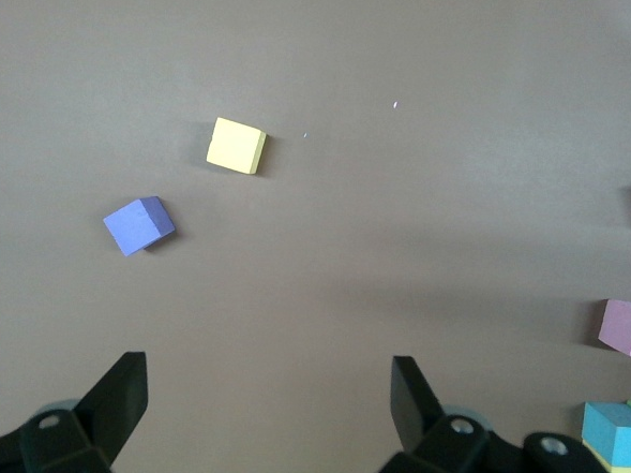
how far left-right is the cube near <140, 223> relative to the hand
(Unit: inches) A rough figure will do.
Left 8 inches
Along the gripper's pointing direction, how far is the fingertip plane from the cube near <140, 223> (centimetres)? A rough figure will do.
Approximately 40 centimetres
